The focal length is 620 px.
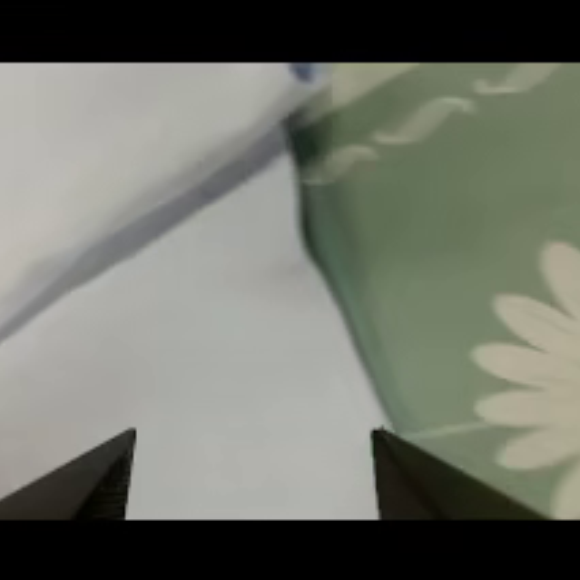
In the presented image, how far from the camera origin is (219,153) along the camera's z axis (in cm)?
27.2

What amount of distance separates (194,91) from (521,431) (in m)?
0.19

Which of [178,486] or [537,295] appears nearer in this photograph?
[537,295]

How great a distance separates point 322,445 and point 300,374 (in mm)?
35

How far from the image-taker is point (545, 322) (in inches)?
8.58

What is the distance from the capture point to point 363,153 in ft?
0.78

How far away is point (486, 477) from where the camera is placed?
0.24 metres

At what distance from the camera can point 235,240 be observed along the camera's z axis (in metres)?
0.28

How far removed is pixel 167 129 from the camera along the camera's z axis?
28.5 cm

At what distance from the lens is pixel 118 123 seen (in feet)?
0.98

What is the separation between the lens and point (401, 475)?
0.17 meters

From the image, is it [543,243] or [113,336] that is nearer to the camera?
[543,243]

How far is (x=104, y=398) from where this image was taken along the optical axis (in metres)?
0.36

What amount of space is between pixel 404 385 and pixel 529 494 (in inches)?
2.36

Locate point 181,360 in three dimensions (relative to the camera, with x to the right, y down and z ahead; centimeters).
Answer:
(-5.6, 3.6, 31.6)

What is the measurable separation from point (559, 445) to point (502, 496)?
0.09 metres

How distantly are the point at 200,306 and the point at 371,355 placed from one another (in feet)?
0.30

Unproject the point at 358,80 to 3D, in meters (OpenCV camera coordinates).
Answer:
(0.024, -0.075, 0.232)

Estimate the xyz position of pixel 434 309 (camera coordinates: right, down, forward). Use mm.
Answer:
(54, 7, 238)
